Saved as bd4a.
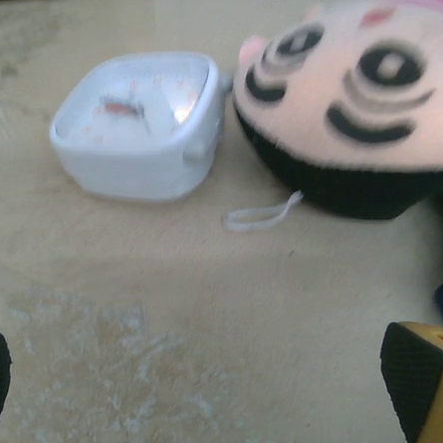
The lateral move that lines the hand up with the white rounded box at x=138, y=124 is 3 cm left.
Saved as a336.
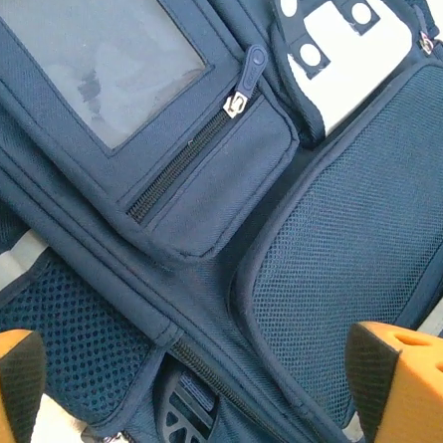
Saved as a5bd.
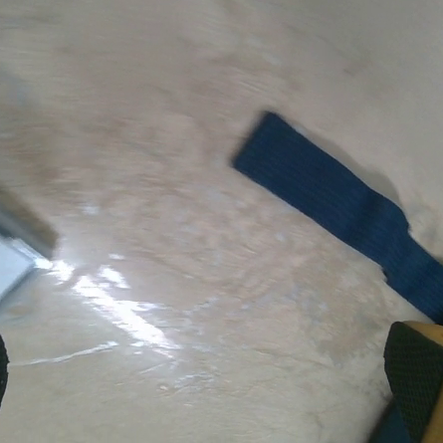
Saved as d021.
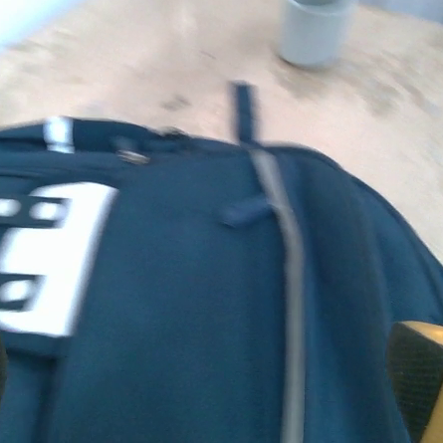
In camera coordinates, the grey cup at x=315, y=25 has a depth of 42 cm.
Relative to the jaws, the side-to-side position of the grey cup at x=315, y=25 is 13 cm right.
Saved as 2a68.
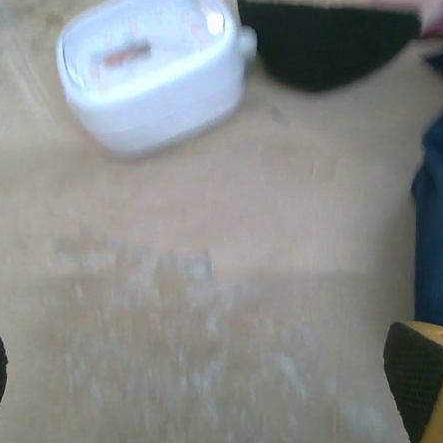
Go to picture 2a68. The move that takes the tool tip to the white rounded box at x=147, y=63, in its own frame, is 2 cm left, 5 cm up and 13 cm forward.
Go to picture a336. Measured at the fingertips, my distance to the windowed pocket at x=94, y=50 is 14 cm.
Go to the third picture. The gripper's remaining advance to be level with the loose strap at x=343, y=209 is 8 cm.
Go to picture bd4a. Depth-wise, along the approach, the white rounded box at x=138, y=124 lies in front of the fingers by 14 cm.
